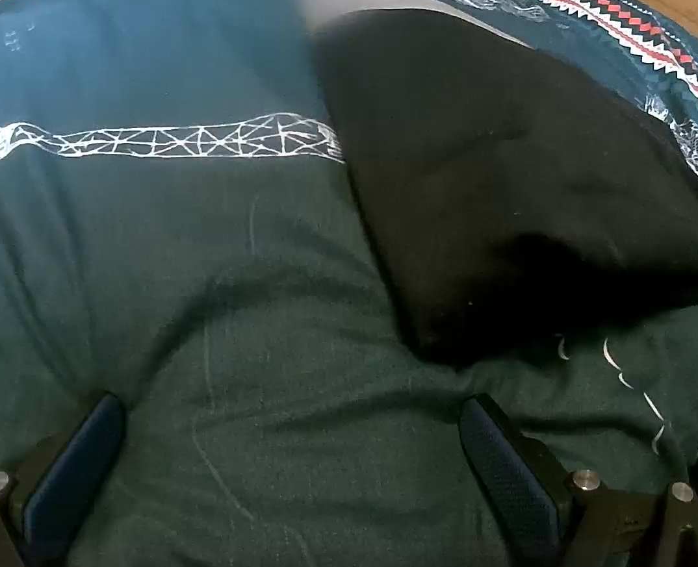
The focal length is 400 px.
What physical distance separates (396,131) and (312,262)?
0.196ft

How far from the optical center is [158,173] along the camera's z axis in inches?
5.36

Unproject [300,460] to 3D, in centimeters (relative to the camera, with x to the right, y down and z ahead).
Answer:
(-1.0, 4.1, 8.4)

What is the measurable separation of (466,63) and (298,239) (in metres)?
0.12

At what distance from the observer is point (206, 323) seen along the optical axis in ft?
0.34

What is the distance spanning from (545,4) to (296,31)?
71.9 centimetres

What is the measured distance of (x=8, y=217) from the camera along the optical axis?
0.11 meters

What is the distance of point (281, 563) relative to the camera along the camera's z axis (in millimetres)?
68

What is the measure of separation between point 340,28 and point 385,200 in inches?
5.96

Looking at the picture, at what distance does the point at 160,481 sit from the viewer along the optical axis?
0.08 meters

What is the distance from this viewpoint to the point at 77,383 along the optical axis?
0.08m

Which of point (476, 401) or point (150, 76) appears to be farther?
point (150, 76)

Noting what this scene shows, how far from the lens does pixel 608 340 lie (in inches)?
4.76

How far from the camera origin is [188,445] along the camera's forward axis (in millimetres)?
82

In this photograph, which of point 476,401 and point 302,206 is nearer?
point 476,401

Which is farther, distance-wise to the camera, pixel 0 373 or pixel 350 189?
pixel 350 189

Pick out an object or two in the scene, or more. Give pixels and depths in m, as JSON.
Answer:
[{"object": "big teal bedspread", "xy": [49, 252], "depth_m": 0.103}, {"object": "folded black garment", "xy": [510, 173], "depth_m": 0.113}]

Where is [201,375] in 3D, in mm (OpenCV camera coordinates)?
(-37, 23, 93)
